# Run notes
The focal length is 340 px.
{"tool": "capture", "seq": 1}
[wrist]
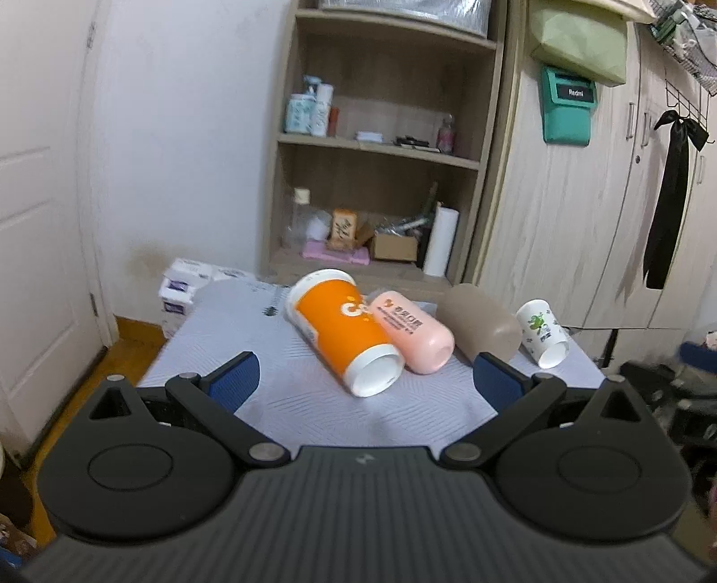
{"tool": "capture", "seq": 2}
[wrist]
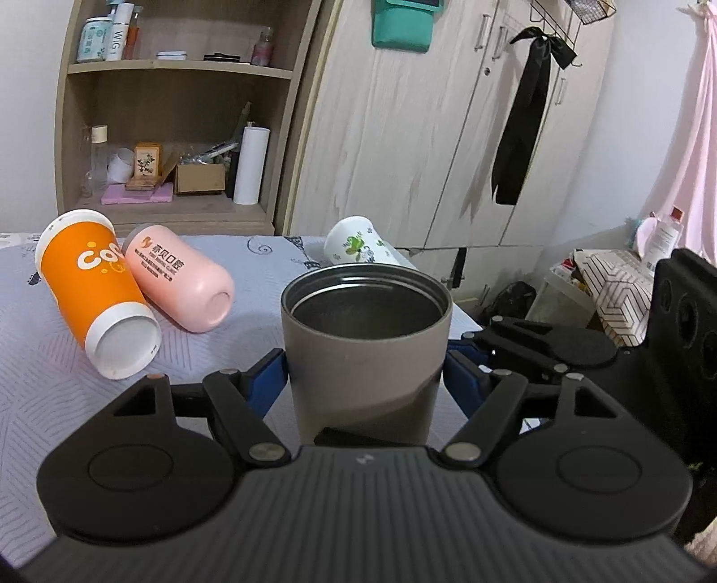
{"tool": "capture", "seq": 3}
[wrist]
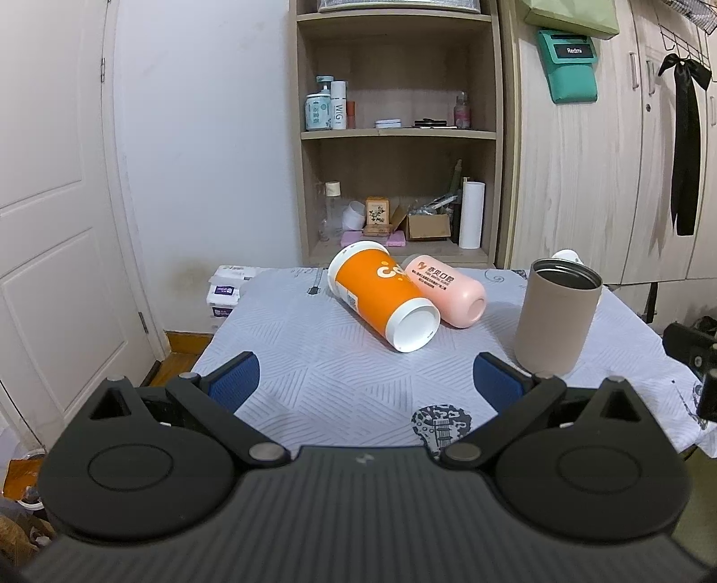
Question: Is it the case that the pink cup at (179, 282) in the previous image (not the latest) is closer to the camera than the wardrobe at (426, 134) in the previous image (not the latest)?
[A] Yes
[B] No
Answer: [A]

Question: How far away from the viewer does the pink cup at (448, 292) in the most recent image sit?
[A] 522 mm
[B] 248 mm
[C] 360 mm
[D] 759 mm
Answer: [C]

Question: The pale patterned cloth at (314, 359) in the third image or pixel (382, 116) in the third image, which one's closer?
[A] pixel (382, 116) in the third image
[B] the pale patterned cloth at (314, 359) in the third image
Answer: [B]

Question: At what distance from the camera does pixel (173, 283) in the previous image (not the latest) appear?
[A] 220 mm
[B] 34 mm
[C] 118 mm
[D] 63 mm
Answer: [A]

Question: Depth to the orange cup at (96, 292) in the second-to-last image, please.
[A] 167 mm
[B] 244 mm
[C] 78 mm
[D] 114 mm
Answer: [A]

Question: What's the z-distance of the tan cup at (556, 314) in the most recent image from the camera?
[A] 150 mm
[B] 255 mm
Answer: [B]

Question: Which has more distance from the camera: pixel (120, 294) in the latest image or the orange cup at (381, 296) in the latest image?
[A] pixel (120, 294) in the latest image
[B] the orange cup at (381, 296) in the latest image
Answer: [A]

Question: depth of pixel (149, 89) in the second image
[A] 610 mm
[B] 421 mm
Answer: [A]

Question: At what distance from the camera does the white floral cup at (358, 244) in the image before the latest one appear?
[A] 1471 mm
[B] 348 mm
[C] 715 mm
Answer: [B]

